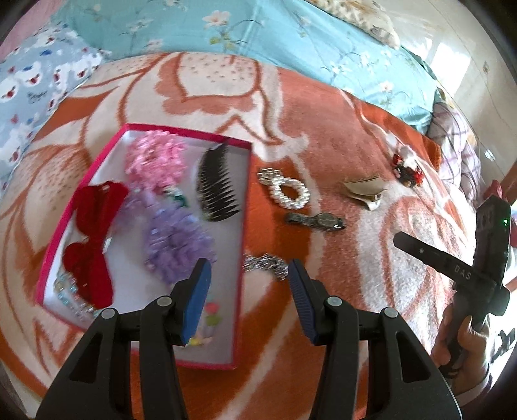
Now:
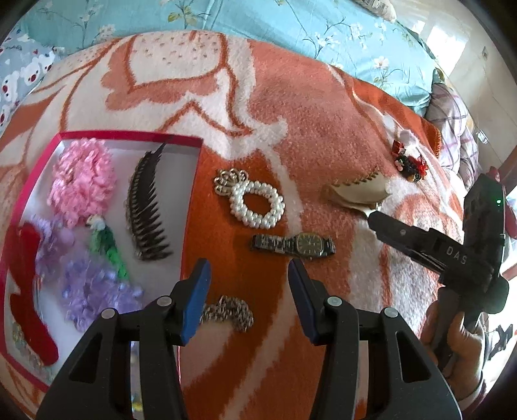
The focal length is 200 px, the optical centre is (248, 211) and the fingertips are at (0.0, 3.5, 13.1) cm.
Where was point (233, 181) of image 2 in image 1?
[271, 176]
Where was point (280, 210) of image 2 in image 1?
[306, 197]
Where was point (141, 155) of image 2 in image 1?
[204, 150]
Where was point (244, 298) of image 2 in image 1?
[282, 255]
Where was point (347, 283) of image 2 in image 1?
[355, 248]
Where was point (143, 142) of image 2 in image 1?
[206, 140]
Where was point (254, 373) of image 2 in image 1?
[289, 315]
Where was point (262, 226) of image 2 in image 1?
[293, 207]
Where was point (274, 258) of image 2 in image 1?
[302, 228]
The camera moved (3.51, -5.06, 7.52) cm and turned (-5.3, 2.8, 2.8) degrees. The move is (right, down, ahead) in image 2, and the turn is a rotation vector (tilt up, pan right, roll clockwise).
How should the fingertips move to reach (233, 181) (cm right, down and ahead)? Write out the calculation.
Match in image 1: (271, 176)
Lens distortion: small
Corrected for the turn = (271, 176) rotated by (5.3, -2.8, -2.8) degrees = (259, 156)
Parallax in x = 259 − 233 = 26 px
Pixels from centre = 259 − 248 = 11 px
Depth = (focal length × move right − pixels from centre × move ahead) ÷ parallax = (200 × 3.51 − 11 × 7.52) ÷ 26 = (702 − 82.72) ÷ 26 = 619.28 ÷ 26 = 23.8 cm
Right of the camera = (x − centre x) × depth ÷ focal length = (233 − 248) × 23.8 ÷ 200 = -1.8 cm
Down from the camera = (y − centre y) × depth ÷ focal length = (181 − 211) × 23.8 ÷ 200 = -3.6 cm
From the fingertips = (right, down, depth) − fingertips = (-1.8, -3.6, 23.8) − (0.0, 3.5, 13.1) = (-1.8, -7.1, 10.7) cm
Between the fingers? no
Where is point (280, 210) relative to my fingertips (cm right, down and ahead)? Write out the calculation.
Match in image 1: (306, 197)
Lens distortion: small
Corrected for the turn = (306, 197) rotated by (5.3, -2.8, -2.8) degrees = (295, 176)
Parallax in y = 176 − 210 = -34 px
Pixels from centre = 176 − 211 = -35 px
Depth = (focal length × move down − pixels from centre × move ahead) ÷ parallax = (200 × (-5.06) − (-35) × 7.52) ÷ (-34) = (-1012 − (-263.2)) ÷ (-34) = -748.8 ÷ (-34) = 22.0 cm
Right of the camera = (x − centre x) × depth ÷ focal length = (280 − 248) × 22.0 ÷ 200 = 3.5 cm
Down from the camera = (y − centre y) × depth ÷ focal length = (210 − 211) × 22.0 ÷ 200 = -0.1 cm
From the fingertips = (right, down, depth) − fingertips = (3.5, -0.1, 22.0) − (0.0, 3.5, 13.1) = (3.5, -3.6, 8.9) cm
Between the fingers? no
